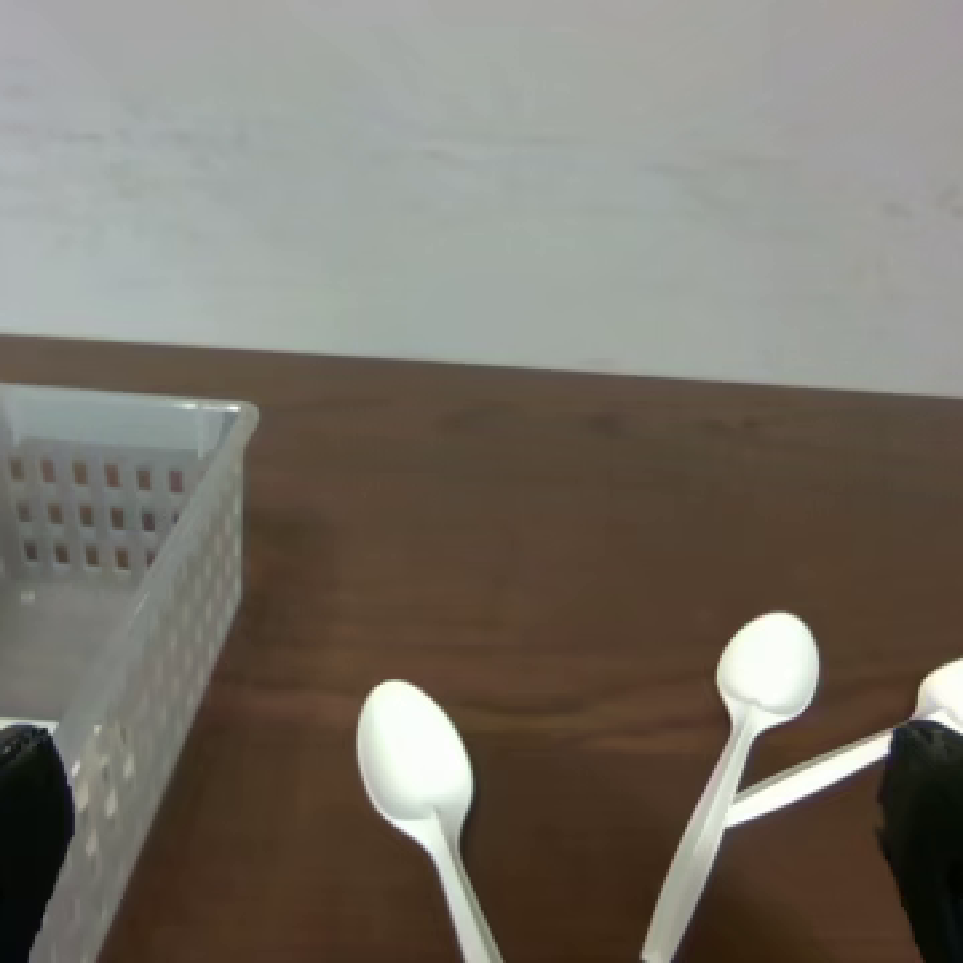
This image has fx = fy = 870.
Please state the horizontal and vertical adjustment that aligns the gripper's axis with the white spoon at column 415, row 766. left 0.015 metres, down 0.141 metres
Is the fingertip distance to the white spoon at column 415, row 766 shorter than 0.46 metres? yes
